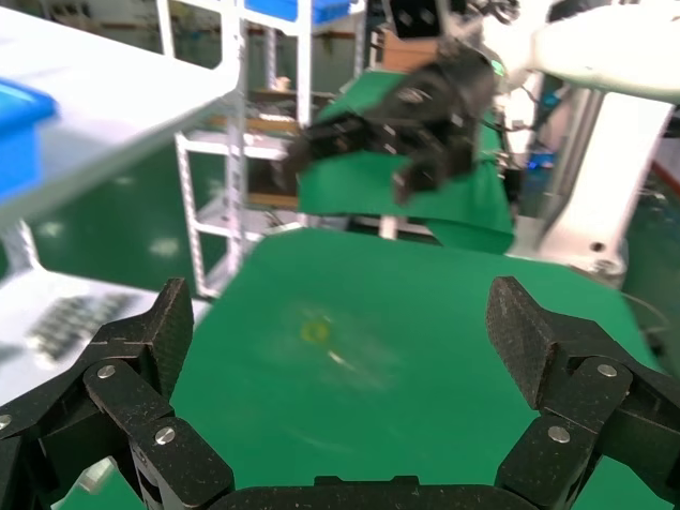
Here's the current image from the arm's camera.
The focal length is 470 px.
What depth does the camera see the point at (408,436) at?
525 mm
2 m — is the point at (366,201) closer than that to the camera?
yep
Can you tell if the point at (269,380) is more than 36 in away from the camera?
nope
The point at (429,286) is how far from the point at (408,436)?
306 mm
